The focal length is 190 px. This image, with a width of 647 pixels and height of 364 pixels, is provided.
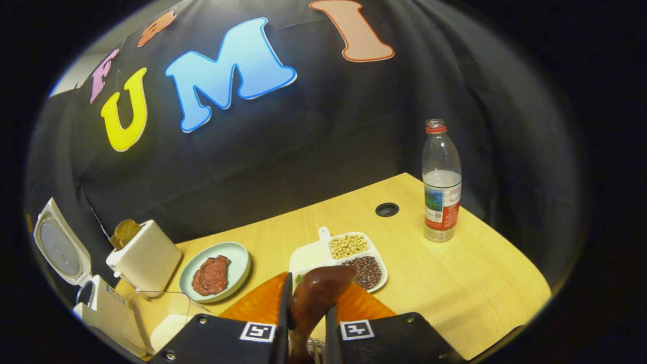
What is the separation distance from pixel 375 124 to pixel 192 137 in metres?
0.453

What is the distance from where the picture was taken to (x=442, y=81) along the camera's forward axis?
1.205 feet

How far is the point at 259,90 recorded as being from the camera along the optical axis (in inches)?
14.18

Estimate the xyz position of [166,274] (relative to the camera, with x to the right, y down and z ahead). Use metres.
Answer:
(-0.412, 0.275, 0.310)

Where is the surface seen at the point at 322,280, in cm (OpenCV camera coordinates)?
(0.1, 5.2, 7.7)

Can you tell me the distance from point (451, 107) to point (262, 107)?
493mm

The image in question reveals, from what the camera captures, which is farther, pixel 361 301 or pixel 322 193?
pixel 322 193

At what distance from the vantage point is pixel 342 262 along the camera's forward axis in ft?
0.921

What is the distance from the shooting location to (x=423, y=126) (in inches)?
16.90

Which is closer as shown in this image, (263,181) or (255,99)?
(255,99)

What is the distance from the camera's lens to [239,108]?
1.223ft

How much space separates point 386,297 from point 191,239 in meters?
0.615

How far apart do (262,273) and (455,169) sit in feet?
1.250

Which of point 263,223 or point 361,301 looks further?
point 263,223

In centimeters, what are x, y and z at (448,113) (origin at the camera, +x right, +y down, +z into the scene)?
(34.8, -21.7, 40.8)

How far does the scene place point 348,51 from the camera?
338mm

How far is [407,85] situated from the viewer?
15.01 inches

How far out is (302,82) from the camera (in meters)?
0.364

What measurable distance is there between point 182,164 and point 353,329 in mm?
541

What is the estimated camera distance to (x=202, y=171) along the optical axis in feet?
1.381

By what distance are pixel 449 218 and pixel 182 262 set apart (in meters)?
0.650

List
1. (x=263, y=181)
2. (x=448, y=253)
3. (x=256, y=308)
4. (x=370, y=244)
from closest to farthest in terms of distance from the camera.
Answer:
(x=256, y=308) < (x=448, y=253) < (x=370, y=244) < (x=263, y=181)

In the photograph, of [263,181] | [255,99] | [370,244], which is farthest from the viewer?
[263,181]
